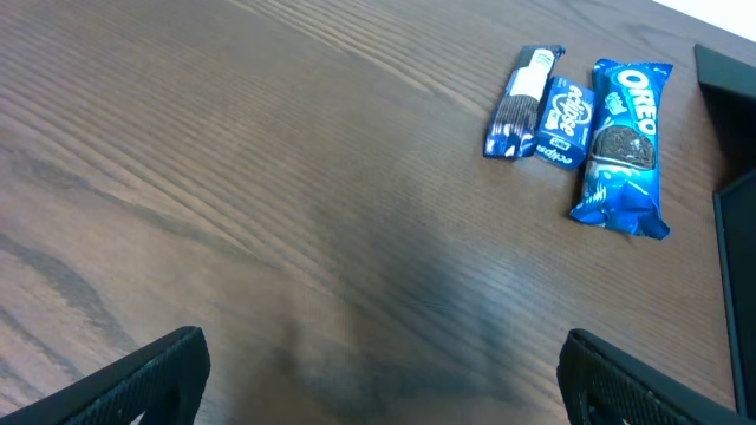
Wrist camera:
### What's the remaining forward stroke to the bar packet at pixel <510, 139>?
A) 55.0 centimeters
B) 95.3 centimeters
C) 18.3 centimeters
D) 31.8 centimeters
C) 18.3 centimeters

### Does the hand's line of travel pass the blue Eclipse gum pack at pixel <562, 135> at a distance of 5 centimeters or less?
A) Yes
B) No
B) No

### In the wrist camera's image, what's the vertical gap between the bar packet at pixel <510, 139> and the gripper's pointing direction?
0.3 centimeters up

### How much more forward travel do the fingers need to be level with the blue Eclipse gum pack at pixel <562, 135>?
A) 9.4 centimeters
B) 19.2 centimeters
B) 19.2 centimeters

### Need depth of the Oreo packet at pixel <618, 207> from the camera.
A) 33.2 centimeters
B) 23.0 centimeters
C) 47.9 centimeters
B) 23.0 centimeters

